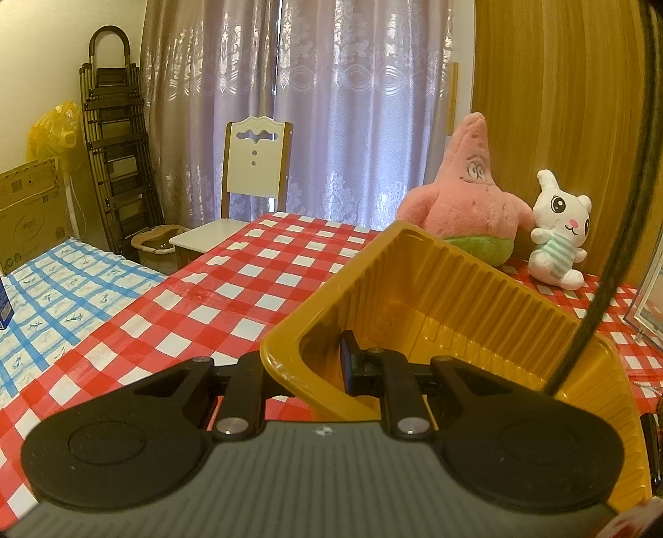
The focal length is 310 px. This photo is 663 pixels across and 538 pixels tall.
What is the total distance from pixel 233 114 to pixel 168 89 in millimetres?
571

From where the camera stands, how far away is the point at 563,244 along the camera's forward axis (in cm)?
37.0

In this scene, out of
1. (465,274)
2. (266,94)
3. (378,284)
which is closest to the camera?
(378,284)

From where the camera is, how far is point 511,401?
6.2cm

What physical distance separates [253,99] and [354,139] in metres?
0.540

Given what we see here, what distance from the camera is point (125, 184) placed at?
5.387ft

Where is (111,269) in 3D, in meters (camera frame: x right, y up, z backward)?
(-0.722, -0.025, -0.878)

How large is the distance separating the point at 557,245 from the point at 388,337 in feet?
1.155

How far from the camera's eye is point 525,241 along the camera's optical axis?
1.447ft

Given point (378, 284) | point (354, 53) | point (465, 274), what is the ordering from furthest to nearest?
1. point (354, 53)
2. point (465, 274)
3. point (378, 284)

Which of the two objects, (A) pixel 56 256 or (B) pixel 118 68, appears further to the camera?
(B) pixel 118 68

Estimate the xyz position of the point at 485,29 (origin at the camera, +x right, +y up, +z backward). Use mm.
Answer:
(270, 390, -354)

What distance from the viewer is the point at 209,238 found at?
1320 mm

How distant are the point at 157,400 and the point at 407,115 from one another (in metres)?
1.379

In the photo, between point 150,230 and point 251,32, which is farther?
point 150,230

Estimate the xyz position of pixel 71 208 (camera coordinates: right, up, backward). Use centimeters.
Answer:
(-139.7, 29.6, -127.9)

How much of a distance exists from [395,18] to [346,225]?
1108 millimetres

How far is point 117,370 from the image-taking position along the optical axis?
0.715 ft

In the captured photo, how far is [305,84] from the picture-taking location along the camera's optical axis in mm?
1272

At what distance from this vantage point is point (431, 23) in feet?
3.187

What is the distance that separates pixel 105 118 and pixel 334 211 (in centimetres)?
152.2

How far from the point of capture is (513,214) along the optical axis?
395 millimetres
